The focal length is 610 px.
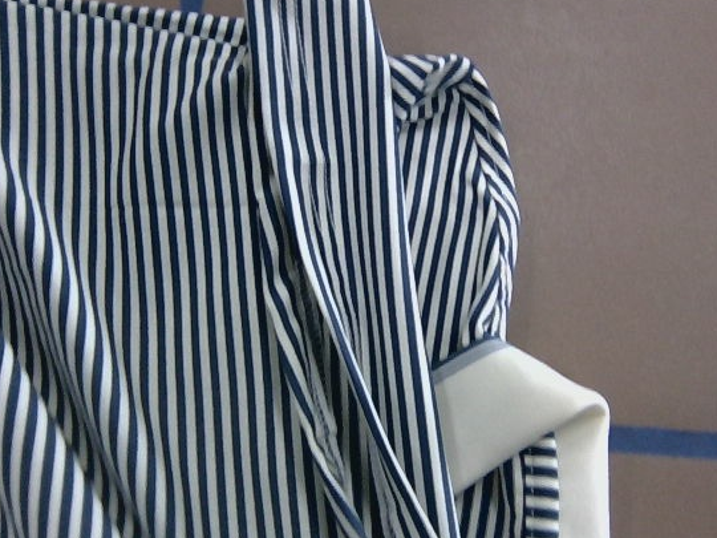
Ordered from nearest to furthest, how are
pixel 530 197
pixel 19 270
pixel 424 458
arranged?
pixel 424 458
pixel 19 270
pixel 530 197

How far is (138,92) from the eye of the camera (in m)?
0.249

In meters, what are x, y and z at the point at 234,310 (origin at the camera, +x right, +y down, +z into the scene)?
(-0.045, 0.015, 0.223)

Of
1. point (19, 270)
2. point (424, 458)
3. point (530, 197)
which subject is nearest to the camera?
point (424, 458)

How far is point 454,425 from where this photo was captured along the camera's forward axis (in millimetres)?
207

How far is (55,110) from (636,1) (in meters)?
0.250

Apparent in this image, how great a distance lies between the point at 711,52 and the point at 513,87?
0.091m

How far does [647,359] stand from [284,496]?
0.142 meters

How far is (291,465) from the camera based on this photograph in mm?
208

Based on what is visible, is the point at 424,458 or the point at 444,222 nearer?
the point at 424,458

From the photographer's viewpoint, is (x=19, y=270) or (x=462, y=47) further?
(x=462, y=47)

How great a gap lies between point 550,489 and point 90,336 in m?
0.166

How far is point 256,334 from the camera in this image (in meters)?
0.221

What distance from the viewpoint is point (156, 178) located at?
0.237 metres

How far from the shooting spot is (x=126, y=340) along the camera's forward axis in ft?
0.728

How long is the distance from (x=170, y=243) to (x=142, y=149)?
3.9 centimetres

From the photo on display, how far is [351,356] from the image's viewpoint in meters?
0.213

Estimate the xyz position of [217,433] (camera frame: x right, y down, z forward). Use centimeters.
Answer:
(-4.9, 5.7, 21.2)

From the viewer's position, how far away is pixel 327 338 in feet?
0.713

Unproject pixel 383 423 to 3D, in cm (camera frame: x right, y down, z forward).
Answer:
(0.8, 5.3, 20.9)

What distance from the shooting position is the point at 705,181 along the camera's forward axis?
248 millimetres

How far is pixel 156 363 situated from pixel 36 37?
0.458 feet

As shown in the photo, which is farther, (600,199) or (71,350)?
(600,199)
